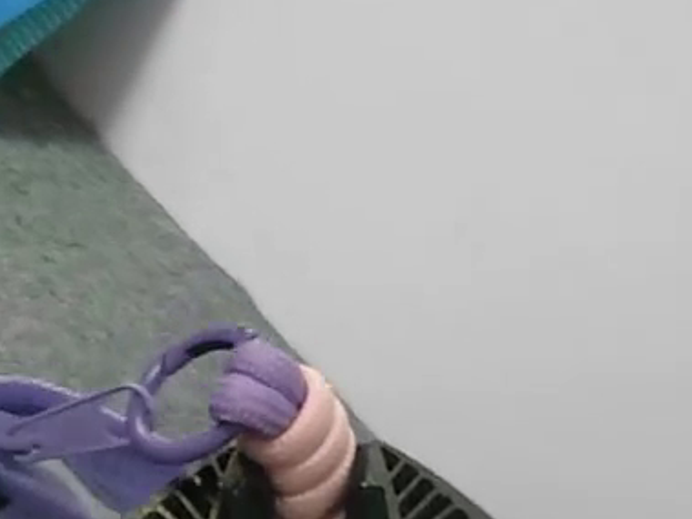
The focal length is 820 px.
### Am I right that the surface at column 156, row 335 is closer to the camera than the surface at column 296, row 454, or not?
nope

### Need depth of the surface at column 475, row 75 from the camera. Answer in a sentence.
The distance between the lens and the surface at column 475, row 75 is 494 mm.

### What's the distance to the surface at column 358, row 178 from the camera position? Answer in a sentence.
The distance from the camera to the surface at column 358, row 178 is 547 mm.

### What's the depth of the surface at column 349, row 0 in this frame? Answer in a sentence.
The scene depth at the surface at column 349, row 0 is 534 mm.

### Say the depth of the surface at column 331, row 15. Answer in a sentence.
The distance from the camera to the surface at column 331, row 15 comes out to 542 mm.

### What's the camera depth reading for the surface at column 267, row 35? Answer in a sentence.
The estimated depth of the surface at column 267, row 35 from the camera is 572 mm.

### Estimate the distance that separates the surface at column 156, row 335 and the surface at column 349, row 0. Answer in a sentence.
Taking depth into account, the surface at column 156, row 335 and the surface at column 349, row 0 are 246 mm apart.

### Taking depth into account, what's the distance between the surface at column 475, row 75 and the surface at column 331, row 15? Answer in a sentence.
From the surface at column 475, row 75 to the surface at column 331, row 15 it is 110 mm.

